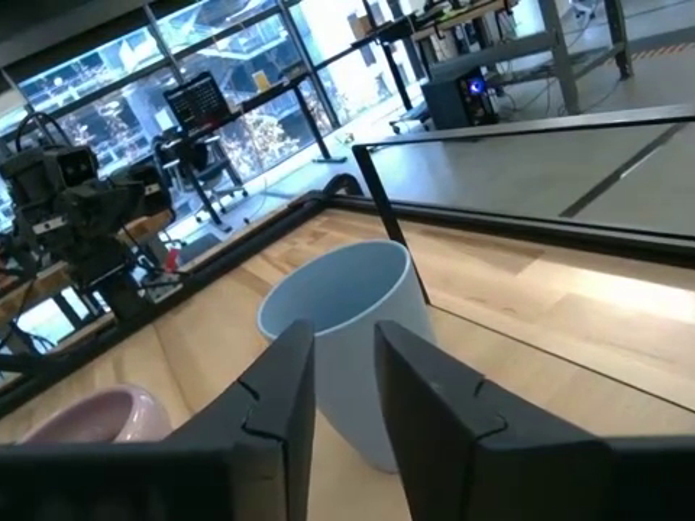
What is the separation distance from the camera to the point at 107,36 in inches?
145.56

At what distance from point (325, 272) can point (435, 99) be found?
3373 millimetres

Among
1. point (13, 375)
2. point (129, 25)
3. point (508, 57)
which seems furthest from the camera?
point (129, 25)

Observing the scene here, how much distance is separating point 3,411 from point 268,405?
75.9 centimetres

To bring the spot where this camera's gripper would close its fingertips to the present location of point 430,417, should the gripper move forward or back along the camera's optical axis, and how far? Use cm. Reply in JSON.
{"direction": "back", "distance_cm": 3.3}

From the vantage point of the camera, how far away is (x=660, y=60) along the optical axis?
3.069 metres

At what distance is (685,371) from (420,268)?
0.261 meters

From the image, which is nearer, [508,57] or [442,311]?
[442,311]

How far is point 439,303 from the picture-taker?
17.23 inches

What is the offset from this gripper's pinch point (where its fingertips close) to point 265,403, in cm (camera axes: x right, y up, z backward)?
(-1.3, -0.1, 4.4)

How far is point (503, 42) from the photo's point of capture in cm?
304.6

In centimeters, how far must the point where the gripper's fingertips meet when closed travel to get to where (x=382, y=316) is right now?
8.3

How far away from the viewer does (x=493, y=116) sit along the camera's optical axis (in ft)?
10.987

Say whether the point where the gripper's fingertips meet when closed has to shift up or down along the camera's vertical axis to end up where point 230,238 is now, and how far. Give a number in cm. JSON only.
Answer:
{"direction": "up", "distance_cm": 6.0}

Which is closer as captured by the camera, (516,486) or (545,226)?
(516,486)

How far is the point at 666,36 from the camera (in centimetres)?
333.9

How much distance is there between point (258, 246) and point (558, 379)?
1.826 ft

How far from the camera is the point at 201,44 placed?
4028 millimetres

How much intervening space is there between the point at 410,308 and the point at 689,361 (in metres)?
0.192

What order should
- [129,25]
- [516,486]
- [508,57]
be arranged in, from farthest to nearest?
[129,25], [508,57], [516,486]

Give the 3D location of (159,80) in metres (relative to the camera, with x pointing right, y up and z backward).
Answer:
(-1.610, 1.548, -3.945)

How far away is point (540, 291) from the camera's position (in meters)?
0.394

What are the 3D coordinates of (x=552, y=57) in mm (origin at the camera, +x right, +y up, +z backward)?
(1230, 1228, -2957)

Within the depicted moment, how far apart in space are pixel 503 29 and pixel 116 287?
317.2 cm

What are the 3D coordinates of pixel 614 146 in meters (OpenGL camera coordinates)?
(1.304, 0.557, -2.427)

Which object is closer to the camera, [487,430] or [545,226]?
[487,430]

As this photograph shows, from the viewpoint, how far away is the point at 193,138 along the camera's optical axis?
12.834 ft
